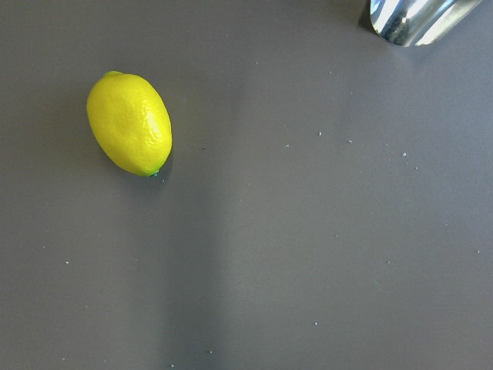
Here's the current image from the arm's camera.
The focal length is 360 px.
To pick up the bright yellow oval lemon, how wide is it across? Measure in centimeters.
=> 6
